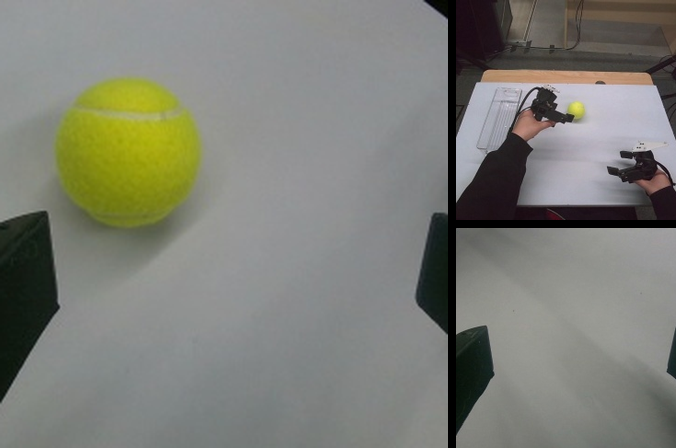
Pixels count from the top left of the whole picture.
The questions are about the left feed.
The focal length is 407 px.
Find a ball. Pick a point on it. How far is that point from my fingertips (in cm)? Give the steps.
Where the fingertips would meet: pixel (228, 251), depth ≈ 11.4 cm
Ball: pixel (128, 152), depth ≈ 15.8 cm
Ahead = object depth - fingertip depth = 15.8 - 11.4 = 4.4 cm
Right of the fingertips ≈ -3.6 cm
Down from the fingertips ≈ -3.6 cm
Total distance = sqrt(ahead^2 + right^2 + down^2) = sqrt(4.4^2 + (-3.6)^2 + (-3.6)^2) = 6.7 cm
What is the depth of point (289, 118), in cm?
27.4
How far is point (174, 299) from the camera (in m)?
0.201
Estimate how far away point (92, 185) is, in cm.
16.5
